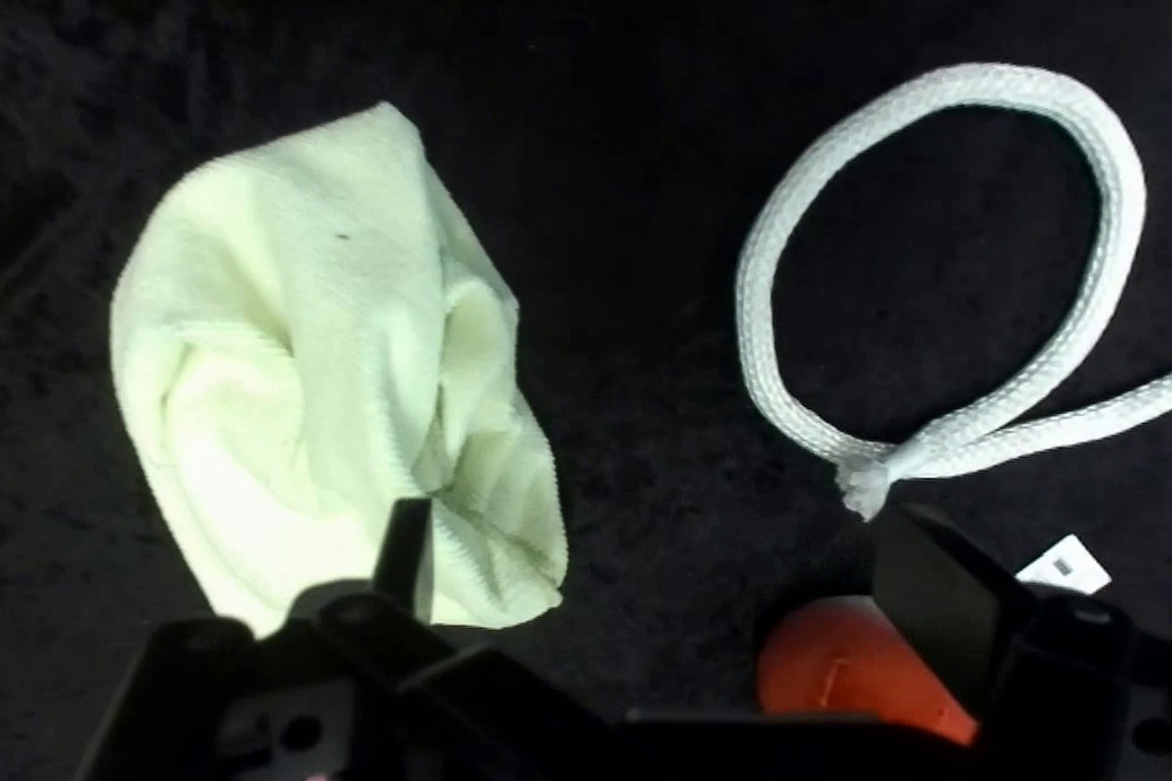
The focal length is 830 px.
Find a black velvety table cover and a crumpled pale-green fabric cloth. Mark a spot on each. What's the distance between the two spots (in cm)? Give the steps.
Black velvety table cover: at (646, 282), depth ≈ 32.8 cm
Crumpled pale-green fabric cloth: at (339, 364), depth ≈ 26.8 cm
Gap across the image ≈ 11.5 cm
Depth gap = 32.8 − 26.8 = 6.0 cm
Straight-line distance = √(gap across the image² + depth gap²) = √(11.5² + 6.0²) = 13.0 cm
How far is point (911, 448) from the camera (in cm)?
34.4
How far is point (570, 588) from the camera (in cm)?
37.1
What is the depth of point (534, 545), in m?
0.329
